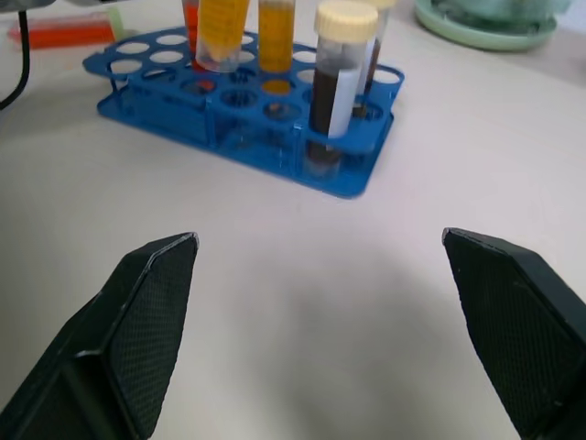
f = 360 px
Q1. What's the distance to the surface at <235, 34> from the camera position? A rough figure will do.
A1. approximately 23 centimeters

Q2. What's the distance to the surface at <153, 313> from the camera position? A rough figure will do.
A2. approximately 7 centimeters

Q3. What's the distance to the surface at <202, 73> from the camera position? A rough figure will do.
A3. approximately 29 centimeters

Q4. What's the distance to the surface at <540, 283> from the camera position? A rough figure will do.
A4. approximately 7 centimeters

